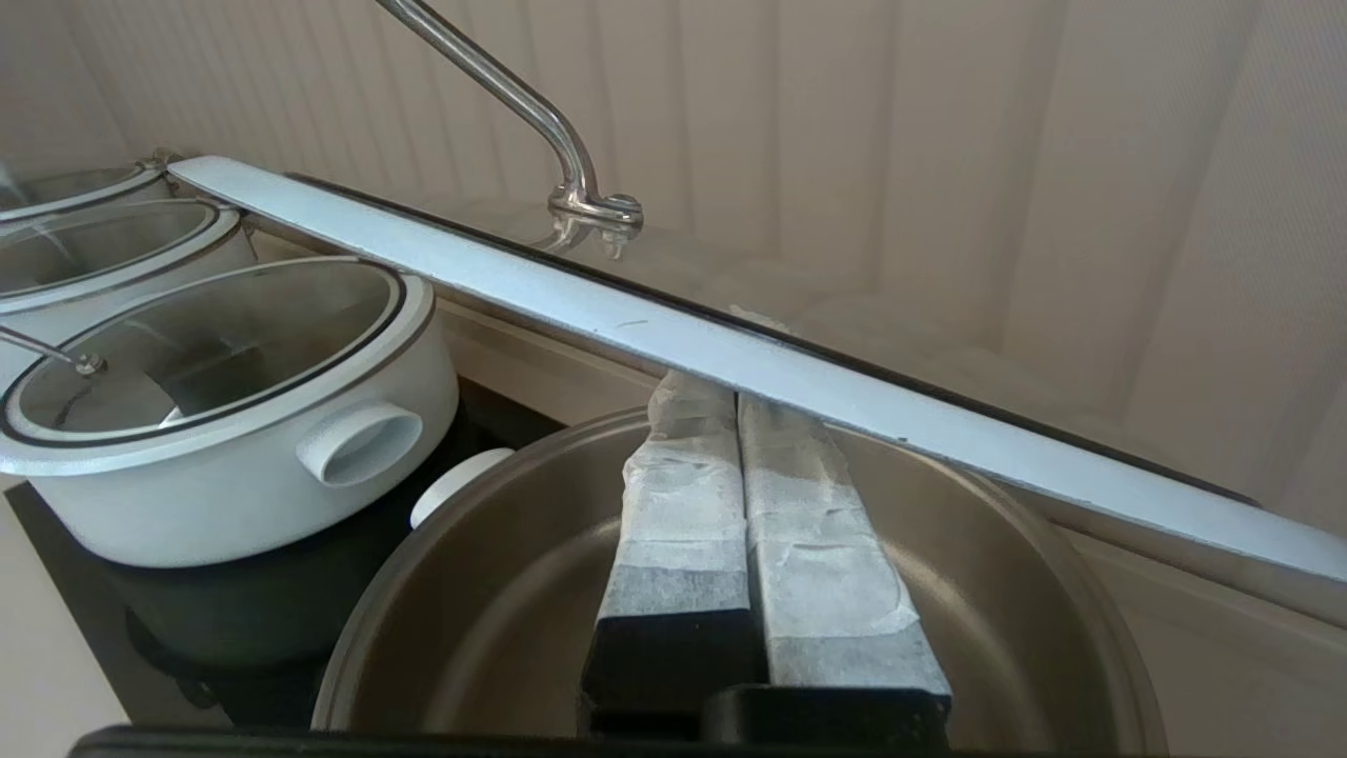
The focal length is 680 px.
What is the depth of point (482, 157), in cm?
62.3
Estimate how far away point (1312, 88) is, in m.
0.27
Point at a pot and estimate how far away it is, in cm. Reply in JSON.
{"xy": [264, 406], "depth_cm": 46.0}
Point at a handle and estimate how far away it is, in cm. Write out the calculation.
Location: (366, 435)
Edge pixels: (308, 470), (413, 413)
Size in pixels = √((413 - 308)² + (470 - 413)²) = 119 px
Real size ≈ 7.9 cm
Distance = focal length × real size / size in pixels = 680 × 7.9 / 119 = 45.1 cm
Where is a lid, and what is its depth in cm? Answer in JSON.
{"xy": [249, 330], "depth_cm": 64.4}
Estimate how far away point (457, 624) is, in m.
0.36
